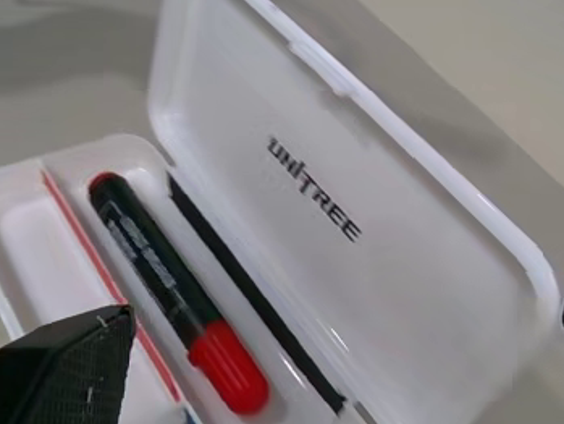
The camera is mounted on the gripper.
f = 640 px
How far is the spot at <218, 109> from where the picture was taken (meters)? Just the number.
0.265
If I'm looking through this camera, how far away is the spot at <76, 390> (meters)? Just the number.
0.077
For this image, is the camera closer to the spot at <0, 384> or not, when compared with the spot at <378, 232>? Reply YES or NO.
YES
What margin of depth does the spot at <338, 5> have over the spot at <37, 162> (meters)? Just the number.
0.170
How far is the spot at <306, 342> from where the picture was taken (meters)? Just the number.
0.239
